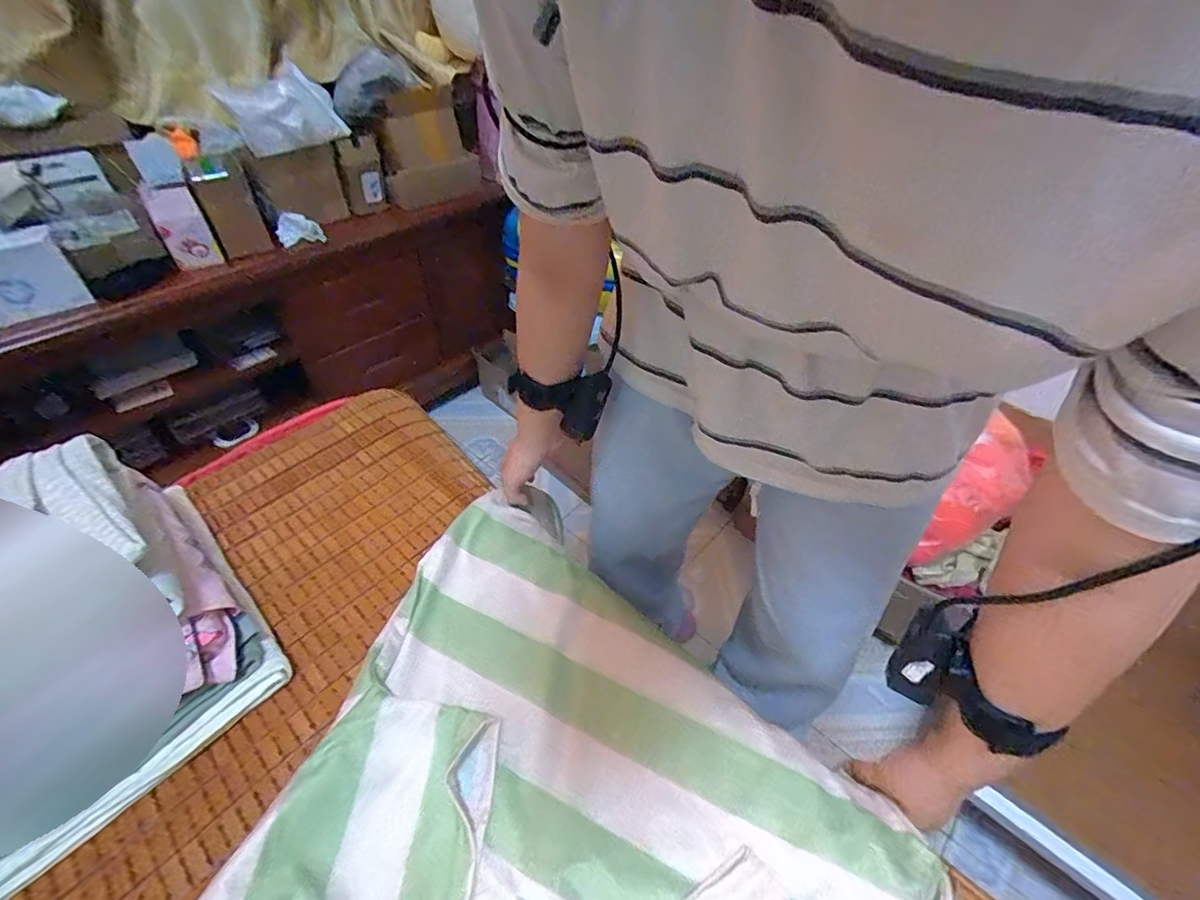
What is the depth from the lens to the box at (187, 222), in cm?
88.9
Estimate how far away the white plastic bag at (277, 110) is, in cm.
94.8
